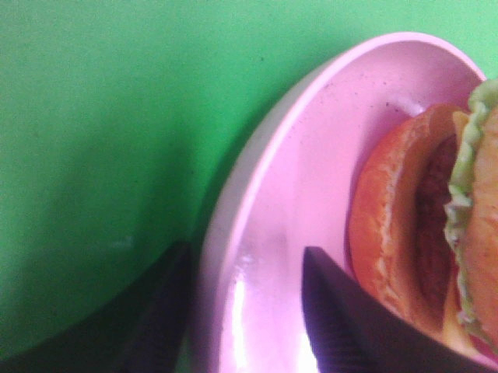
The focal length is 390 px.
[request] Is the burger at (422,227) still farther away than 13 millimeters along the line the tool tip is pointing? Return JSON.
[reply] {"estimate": true}
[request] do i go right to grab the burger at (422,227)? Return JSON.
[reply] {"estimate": true}
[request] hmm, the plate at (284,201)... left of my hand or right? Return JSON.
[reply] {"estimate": "right"}
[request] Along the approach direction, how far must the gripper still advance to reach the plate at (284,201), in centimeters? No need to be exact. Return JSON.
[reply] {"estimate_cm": 2}
